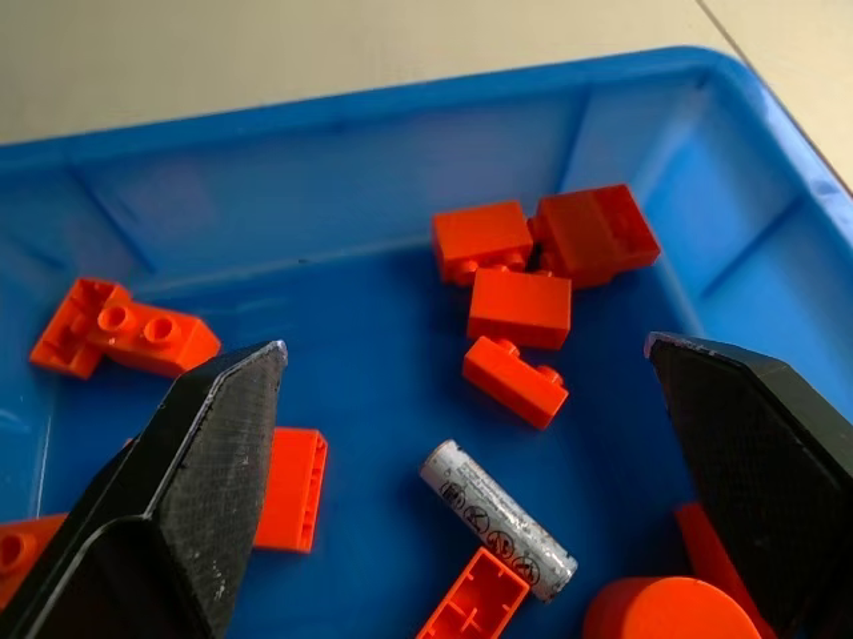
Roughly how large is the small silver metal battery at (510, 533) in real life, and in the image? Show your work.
Real size ≈ 4.7 cm
Opposite edges: (431, 454), (563, 586)
Size in pixels = √((563 - 431)² + (586 - 454)²) = 187 px
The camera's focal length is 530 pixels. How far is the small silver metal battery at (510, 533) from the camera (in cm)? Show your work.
Depth = focal length · real size / size in pixels = 530 · 4.7 / 187 = 13.3 cm
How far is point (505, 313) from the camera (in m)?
0.168
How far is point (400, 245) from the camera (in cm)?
19.8
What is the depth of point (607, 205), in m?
0.185
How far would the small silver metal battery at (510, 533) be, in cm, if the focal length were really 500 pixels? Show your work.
Depth = focal length · real size / size in pixels = 500 · 4.7 / 187 = 12.6 cm
